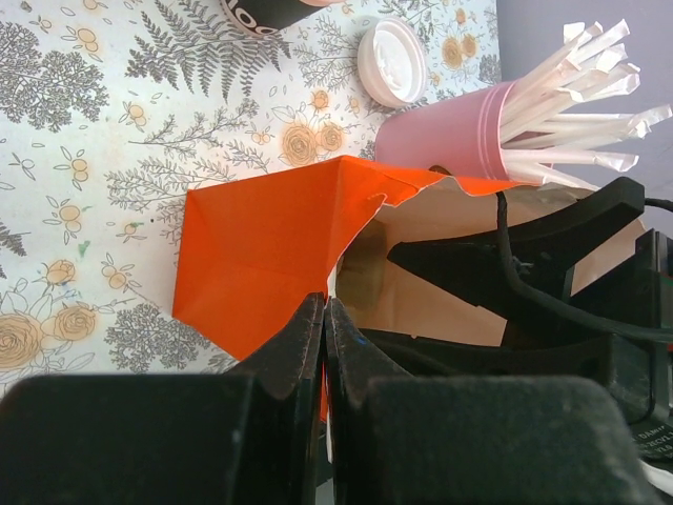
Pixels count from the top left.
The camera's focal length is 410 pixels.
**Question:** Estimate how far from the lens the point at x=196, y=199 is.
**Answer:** Around 13 in.

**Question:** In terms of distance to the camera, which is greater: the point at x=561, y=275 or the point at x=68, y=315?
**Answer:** The point at x=68, y=315.

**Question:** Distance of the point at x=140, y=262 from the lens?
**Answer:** Around 13 in.

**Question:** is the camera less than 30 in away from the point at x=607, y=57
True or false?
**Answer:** True.

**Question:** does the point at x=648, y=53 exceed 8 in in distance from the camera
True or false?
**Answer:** True.

